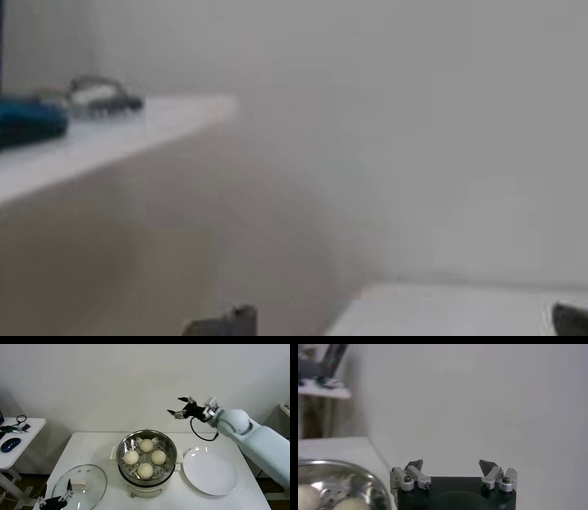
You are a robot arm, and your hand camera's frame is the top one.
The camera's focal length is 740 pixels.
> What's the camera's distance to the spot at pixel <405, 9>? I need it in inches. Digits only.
27.3
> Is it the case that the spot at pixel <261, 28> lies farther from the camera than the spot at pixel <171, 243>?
No
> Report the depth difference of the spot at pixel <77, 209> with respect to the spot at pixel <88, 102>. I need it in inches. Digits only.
11.4
